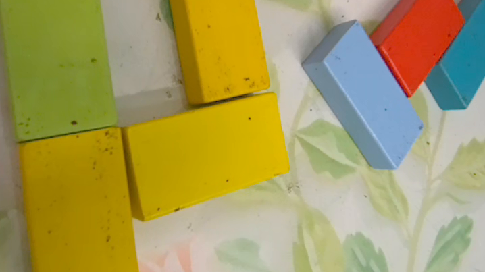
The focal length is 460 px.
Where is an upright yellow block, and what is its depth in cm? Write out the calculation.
Location: (213, 15)
Endpoints: (172, 20), (255, 4)
Span in pixels = √((255 - 172)² + (20 - 4)²) = 85 px
Real span ≈ 3.2 cm
Depth = focal length × real span / span in pixels = 460 × 3.2 / 85 = 17.3 cm
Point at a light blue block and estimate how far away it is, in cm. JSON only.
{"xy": [362, 95], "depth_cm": 19.8}
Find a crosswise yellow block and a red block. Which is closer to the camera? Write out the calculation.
Crosswise yellow block: at (207, 156), depth ≈ 15.9 cm
Red block: at (418, 32), depth ≈ 22.0 cm
Depths: 15.9 < 22.0
Closer: crosswise yellow block
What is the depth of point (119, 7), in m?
0.165
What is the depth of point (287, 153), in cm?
17.5
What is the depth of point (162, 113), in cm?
16.8
